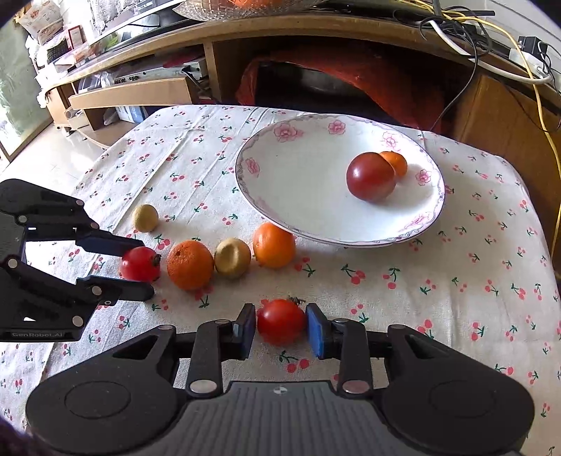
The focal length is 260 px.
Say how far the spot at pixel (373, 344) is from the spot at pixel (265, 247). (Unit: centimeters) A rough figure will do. 10 cm
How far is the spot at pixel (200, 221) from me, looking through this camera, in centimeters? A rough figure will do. 22 cm
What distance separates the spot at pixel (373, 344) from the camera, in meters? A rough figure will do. 0.09 m
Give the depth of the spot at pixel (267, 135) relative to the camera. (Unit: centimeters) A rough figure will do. 24 cm
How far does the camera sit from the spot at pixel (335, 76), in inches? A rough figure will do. 12 in
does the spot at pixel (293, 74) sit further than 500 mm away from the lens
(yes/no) no
